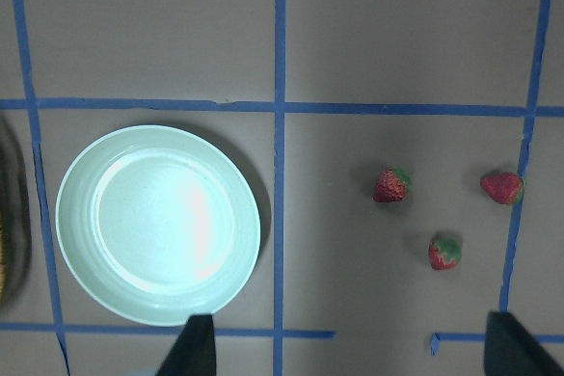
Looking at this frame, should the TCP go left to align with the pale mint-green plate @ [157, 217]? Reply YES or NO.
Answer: YES
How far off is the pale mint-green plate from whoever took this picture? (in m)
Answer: 0.454 m.
